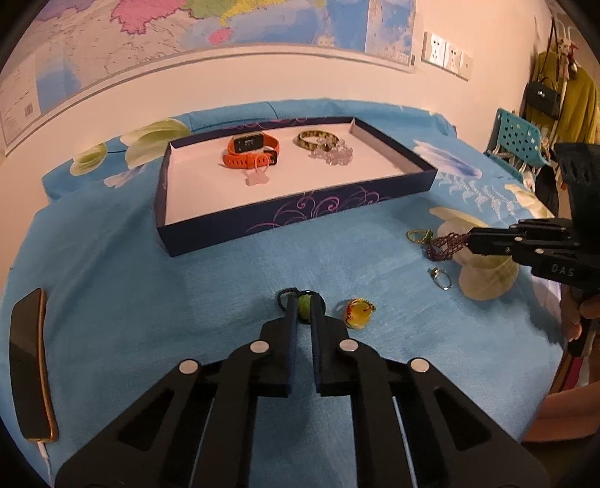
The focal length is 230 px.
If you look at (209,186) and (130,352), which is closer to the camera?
(130,352)

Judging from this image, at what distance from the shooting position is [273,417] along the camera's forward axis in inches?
3.70

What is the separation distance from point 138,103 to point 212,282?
340 millimetres

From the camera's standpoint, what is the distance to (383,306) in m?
0.146

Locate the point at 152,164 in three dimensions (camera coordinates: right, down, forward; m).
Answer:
(-0.213, -0.110, 0.265)

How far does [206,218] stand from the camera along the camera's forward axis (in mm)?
153

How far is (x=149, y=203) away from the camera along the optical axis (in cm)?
20.6

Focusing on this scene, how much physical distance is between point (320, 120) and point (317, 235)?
0.233 metres

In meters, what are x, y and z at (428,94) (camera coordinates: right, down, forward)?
(0.334, -0.391, 0.449)

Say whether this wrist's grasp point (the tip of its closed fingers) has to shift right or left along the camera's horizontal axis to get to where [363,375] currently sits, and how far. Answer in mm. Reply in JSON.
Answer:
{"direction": "right", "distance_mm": 20}

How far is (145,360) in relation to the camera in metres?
0.104

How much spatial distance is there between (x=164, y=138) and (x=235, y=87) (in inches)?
5.71

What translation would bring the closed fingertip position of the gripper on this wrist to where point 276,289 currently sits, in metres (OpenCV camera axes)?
(-0.016, -0.003, 0.021)

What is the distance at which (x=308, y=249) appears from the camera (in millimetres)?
178

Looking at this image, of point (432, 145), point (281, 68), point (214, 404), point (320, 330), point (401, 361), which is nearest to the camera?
point (214, 404)

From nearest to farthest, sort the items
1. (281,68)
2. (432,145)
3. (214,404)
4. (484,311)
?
(214,404) < (484,311) < (281,68) < (432,145)

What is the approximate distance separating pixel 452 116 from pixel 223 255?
760mm

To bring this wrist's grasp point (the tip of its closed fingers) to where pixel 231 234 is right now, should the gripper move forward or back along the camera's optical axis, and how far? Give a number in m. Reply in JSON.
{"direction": "forward", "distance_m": 0.044}

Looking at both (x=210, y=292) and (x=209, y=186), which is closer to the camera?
(x=210, y=292)

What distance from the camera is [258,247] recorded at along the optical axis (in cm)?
17.6

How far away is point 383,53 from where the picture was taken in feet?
1.120

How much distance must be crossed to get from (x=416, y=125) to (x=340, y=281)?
51.5 centimetres

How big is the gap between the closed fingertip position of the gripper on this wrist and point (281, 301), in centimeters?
1.9

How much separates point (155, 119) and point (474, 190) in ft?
1.717

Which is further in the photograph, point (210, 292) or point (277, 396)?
point (210, 292)

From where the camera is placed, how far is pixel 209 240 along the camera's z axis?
169mm

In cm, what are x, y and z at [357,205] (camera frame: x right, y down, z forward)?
(5.3, -3.5, 21.5)
